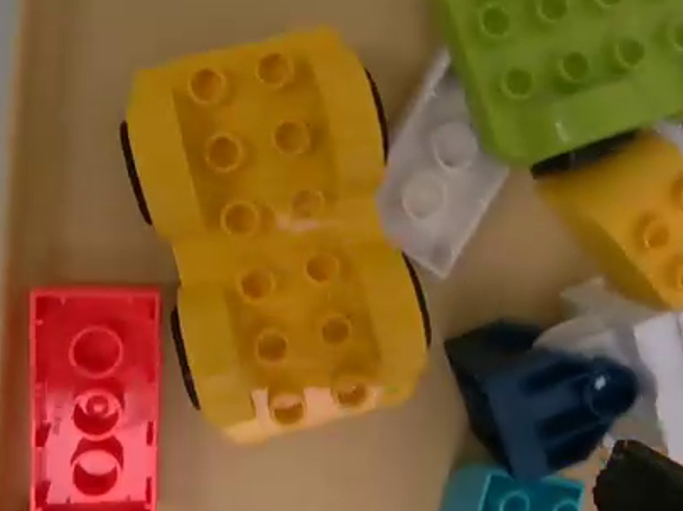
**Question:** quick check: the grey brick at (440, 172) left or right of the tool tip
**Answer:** Right

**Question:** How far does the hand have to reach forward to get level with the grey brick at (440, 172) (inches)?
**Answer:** 3.8 inches

